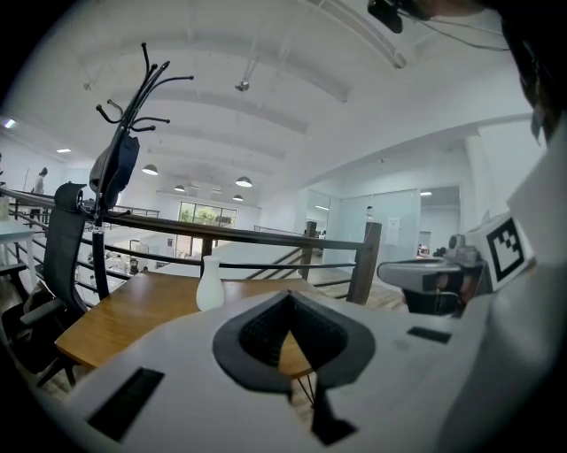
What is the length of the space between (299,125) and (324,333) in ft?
13.47

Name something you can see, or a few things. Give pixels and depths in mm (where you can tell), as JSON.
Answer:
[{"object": "coat rack", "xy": [124, 133]}, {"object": "pot", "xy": [209, 283], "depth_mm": 398}]

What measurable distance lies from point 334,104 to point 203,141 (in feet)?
12.89

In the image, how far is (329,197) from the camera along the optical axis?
171.67 inches

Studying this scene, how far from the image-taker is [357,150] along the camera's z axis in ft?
5.46

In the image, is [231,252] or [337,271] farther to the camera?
[337,271]

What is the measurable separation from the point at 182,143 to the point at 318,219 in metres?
5.38

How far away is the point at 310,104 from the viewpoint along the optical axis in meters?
2.34

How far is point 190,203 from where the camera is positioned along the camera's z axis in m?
4.79

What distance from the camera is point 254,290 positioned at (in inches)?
25.19

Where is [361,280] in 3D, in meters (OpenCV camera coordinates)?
(0.902, 0.641, 1.373)

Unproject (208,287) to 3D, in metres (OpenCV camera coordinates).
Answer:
(-0.257, 0.209, 0.393)

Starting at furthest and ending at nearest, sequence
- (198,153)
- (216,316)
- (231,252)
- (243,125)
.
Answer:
1. (198,153)
2. (243,125)
3. (231,252)
4. (216,316)

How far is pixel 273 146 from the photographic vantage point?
12.825 feet

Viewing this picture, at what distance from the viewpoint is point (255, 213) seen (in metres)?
5.68

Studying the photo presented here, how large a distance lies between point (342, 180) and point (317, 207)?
131.6cm

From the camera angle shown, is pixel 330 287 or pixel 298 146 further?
pixel 298 146

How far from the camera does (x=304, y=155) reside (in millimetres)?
3152
